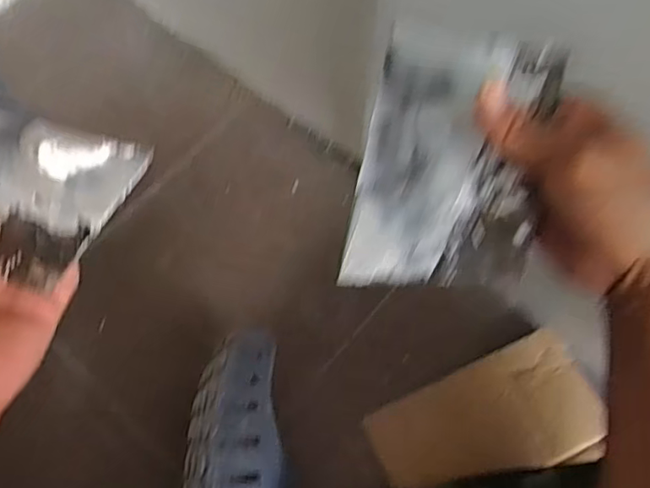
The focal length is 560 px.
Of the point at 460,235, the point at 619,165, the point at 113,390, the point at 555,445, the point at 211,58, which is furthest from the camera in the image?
the point at 211,58

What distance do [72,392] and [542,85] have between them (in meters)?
0.564

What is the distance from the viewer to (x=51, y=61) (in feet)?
2.710

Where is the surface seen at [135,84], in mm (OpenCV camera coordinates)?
(-278, -235, 829)

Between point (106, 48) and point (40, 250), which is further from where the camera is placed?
point (106, 48)

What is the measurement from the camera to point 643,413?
271 millimetres

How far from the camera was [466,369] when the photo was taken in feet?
2.007

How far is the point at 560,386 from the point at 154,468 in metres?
0.423

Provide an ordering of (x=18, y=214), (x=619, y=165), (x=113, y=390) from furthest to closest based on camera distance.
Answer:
(x=113, y=390)
(x=18, y=214)
(x=619, y=165)

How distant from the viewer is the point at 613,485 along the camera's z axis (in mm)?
289

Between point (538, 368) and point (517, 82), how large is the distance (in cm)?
38.0

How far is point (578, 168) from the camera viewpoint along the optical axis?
260mm

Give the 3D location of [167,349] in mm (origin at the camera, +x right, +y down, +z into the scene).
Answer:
(-176, 117, 630)

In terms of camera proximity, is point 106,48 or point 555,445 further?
point 106,48

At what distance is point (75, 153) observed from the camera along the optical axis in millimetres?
322

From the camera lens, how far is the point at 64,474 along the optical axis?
0.590 meters

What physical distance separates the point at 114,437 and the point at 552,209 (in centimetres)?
51.9

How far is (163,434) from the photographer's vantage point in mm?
596

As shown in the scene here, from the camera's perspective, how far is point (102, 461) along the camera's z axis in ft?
1.949

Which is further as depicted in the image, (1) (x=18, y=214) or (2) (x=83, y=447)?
(2) (x=83, y=447)

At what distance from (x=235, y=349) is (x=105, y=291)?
0.242 m

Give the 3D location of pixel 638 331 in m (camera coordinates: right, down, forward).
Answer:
(0.150, 0.042, 0.270)

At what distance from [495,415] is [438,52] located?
0.413 meters
